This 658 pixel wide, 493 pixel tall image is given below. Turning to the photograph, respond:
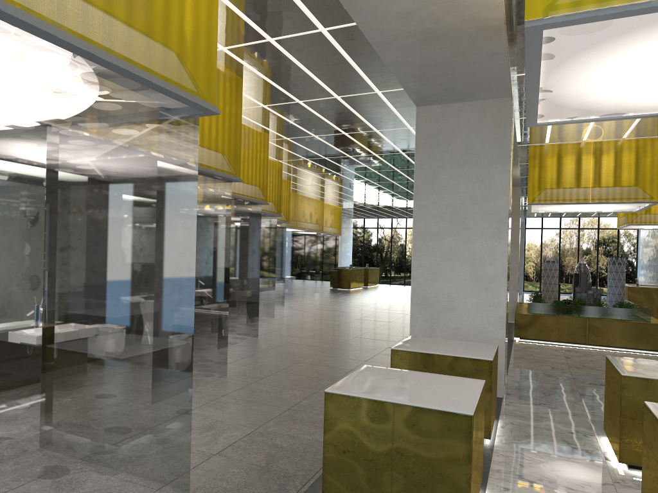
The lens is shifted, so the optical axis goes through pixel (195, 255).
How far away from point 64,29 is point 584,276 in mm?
20828

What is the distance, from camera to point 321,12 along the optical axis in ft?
25.5

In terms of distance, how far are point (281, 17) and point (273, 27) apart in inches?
13.8

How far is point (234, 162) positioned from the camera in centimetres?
1064

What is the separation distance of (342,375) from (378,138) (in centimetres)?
788

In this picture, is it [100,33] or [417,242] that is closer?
[100,33]

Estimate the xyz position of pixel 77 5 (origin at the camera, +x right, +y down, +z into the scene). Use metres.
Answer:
(-0.83, -1.76, 3.86)

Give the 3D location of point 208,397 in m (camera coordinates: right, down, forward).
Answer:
(0.21, 2.40, 9.20)

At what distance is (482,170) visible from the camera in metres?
9.98

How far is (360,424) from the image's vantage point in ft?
16.7

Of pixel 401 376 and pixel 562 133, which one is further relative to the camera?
pixel 562 133

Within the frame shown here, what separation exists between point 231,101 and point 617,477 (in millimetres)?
8046

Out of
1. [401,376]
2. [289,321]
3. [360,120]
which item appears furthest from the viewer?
[289,321]

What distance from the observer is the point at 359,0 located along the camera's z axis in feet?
20.5

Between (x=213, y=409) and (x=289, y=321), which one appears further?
(x=289, y=321)

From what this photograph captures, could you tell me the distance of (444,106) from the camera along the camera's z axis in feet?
33.8

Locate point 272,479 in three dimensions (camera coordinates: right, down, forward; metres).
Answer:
(0.83, 2.44, 5.96)

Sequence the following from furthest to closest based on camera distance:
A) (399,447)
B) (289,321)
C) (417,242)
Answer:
(289,321)
(417,242)
(399,447)

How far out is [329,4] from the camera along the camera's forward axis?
297 inches

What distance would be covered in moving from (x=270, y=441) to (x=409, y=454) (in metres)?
2.55

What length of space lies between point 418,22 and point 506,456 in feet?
18.1

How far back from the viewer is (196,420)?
796 centimetres

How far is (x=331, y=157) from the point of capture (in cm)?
1939
